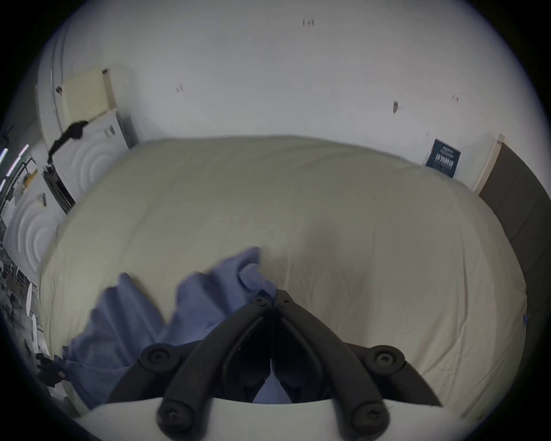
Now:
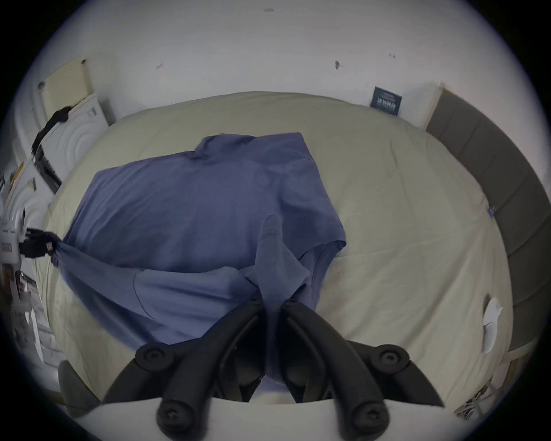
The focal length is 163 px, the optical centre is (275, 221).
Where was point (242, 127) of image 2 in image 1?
[273, 230]
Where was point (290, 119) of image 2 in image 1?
[348, 217]
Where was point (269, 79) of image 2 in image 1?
[312, 122]
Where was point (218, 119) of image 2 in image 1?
[240, 197]
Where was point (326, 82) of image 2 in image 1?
[381, 132]
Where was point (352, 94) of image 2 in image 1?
[410, 149]
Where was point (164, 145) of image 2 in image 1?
[160, 235]
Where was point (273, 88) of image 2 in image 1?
[316, 135]
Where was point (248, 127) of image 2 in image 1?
[284, 232]
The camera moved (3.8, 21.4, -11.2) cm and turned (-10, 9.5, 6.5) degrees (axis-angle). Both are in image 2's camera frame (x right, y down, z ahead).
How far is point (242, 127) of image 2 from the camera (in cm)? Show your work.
Match in image 1: (273, 230)
Lens distortion: too large to triangulate
Estimated depth ≈ 37.2 cm
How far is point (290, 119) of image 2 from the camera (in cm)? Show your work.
Match in image 1: (348, 217)
Lens distortion: too large to triangulate
Estimated depth ≈ 40.1 cm
